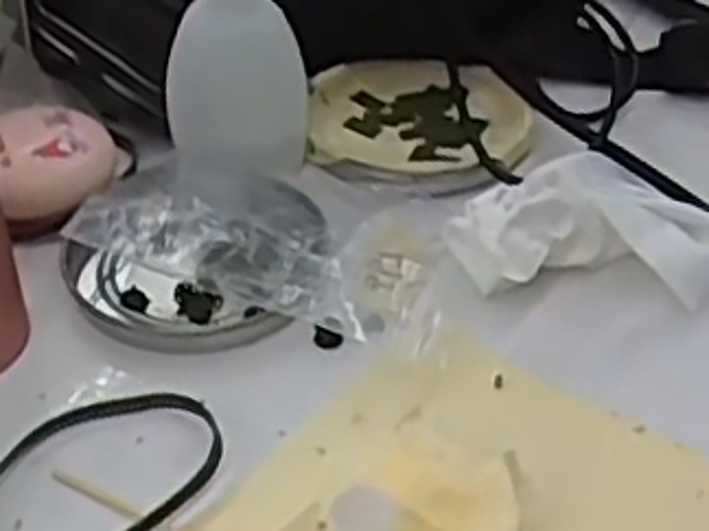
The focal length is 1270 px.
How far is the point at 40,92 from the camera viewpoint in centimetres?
46.9

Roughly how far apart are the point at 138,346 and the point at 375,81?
0.506 feet

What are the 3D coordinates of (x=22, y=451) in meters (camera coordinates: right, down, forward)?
(-0.087, 0.049, 0.340)

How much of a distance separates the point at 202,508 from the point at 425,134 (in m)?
0.18

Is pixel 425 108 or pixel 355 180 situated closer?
pixel 355 180

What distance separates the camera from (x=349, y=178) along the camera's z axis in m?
0.43

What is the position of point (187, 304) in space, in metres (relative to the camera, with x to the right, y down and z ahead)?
(-0.050, 0.012, 0.382)

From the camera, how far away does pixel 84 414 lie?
34.9 centimetres

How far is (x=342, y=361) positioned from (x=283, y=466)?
0.04 metres

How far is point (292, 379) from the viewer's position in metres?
0.36

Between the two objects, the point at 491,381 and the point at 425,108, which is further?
the point at 425,108

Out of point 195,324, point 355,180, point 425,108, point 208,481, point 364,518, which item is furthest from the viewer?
point 425,108

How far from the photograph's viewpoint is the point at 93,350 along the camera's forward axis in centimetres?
37.1

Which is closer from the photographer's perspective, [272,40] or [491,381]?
[491,381]

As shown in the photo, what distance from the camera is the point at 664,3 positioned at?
0.54 metres

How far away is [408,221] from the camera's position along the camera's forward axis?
0.40m

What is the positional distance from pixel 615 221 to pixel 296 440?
0.396 feet

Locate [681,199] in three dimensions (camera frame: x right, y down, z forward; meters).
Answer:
(0.105, -0.021, 0.402)

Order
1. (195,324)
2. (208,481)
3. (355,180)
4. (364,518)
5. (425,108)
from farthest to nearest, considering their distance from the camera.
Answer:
(425,108) > (355,180) > (195,324) > (208,481) > (364,518)

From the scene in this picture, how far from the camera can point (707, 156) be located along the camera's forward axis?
44.5 cm

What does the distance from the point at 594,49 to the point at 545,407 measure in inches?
7.33

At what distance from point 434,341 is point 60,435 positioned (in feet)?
0.34

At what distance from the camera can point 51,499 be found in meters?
0.33
